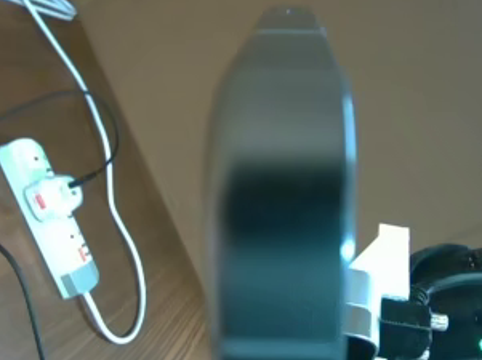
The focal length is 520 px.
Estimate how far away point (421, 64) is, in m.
0.804
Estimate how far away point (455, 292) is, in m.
0.240
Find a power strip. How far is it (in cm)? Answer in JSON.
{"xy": [55, 231], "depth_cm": 62.9}
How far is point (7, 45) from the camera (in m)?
0.693
